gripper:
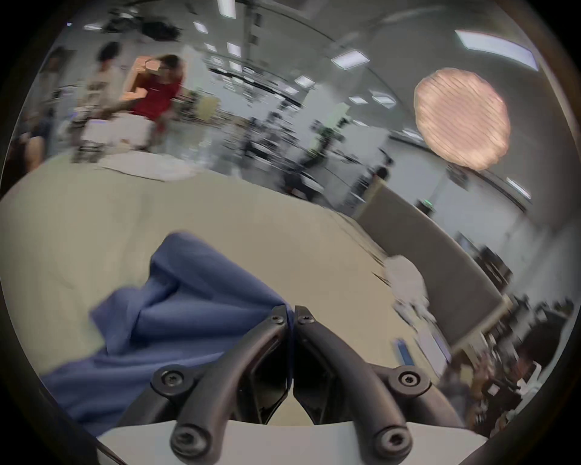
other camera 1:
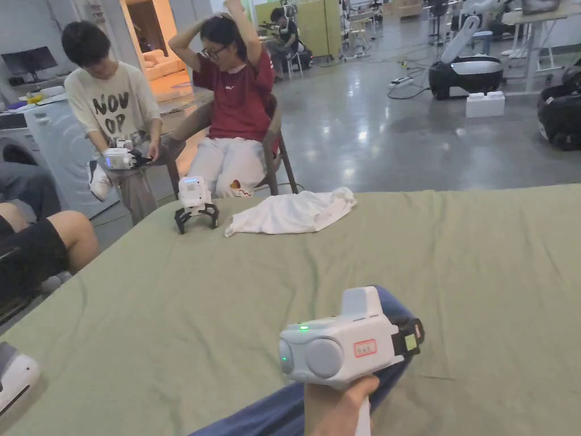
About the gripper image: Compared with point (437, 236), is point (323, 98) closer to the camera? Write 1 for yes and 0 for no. 0
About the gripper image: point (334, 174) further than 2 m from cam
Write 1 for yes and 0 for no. 1
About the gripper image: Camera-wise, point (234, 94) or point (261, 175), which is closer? point (261, 175)
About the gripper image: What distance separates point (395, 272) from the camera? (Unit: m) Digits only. 0.69
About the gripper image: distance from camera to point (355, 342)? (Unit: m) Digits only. 0.34
